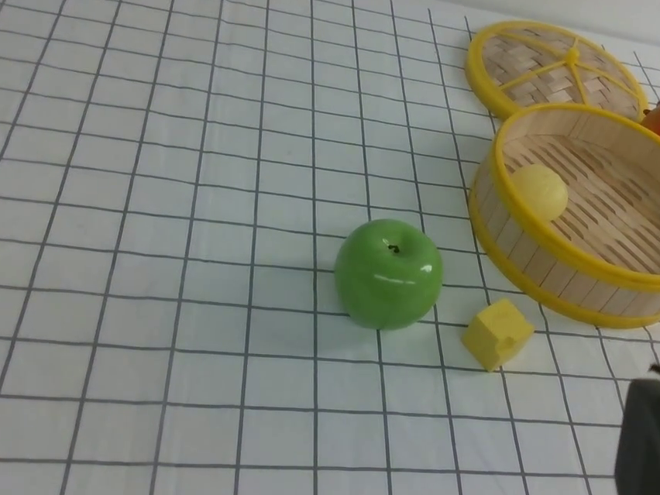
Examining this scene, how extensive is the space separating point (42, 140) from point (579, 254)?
434 mm

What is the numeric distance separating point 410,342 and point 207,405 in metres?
0.155

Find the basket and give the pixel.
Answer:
(597, 274)

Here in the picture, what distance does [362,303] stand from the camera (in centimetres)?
49.7

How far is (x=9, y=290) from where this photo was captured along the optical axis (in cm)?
49.1

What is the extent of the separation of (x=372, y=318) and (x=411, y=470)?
0.360 ft

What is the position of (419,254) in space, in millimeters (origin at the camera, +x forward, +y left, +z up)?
(490, -63, -5)

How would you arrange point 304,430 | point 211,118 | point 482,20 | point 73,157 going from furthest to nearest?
point 482,20
point 211,118
point 73,157
point 304,430

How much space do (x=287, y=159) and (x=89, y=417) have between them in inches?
11.10

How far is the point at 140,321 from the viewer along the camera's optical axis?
0.493 metres

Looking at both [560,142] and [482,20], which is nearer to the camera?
[560,142]

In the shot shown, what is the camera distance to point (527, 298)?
1.882 feet

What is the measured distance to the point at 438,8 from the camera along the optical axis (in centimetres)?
86.4

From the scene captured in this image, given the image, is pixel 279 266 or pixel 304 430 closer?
pixel 304 430

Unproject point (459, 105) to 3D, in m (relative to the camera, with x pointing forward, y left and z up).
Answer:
(0.737, -0.138, 0.151)

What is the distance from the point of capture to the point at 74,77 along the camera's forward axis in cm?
64.6

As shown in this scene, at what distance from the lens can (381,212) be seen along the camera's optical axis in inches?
23.96

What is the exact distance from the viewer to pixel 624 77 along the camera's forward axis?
2.623 ft
